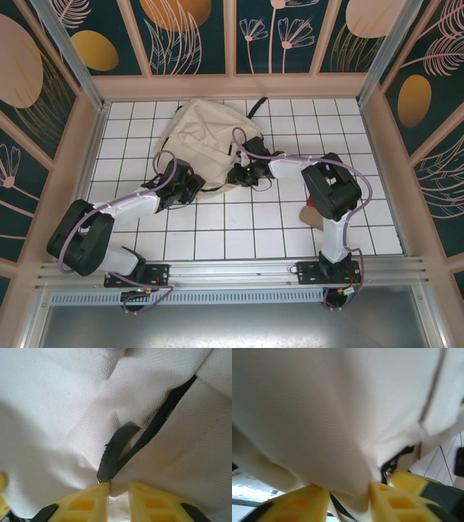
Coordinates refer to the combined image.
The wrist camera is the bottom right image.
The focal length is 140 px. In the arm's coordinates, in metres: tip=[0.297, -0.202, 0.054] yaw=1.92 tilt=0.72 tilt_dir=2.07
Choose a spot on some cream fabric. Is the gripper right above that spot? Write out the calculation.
Cream fabric: at (351, 467)
Going straight down, the gripper lands at: (349, 487)
Error right in the picture ≈ -0.002 m
Error up in the picture ≈ 0.018 m
Picture right, in the arm's axes = (cos(yaw), sin(yaw)) = (cos(1.92), sin(1.92)) = (-0.342, 0.940)
Picture up, in the arm's axes = (-sin(yaw), cos(yaw)) = (-0.940, -0.342)
Move = error right × picture right + error up × picture up = -0.002 × (-0.342, 0.940) + 0.018 × (-0.940, -0.342) = (-0.016, -0.008) m
New position = tip + move = (0.297, -0.202) + (-0.016, -0.008) = (0.281, -0.210) m
Length of the move = √((-0.016)² + (-0.008)²) = 0.018 m
Lined up (within 0.02 m)? 0.018 < 0.02, so yes
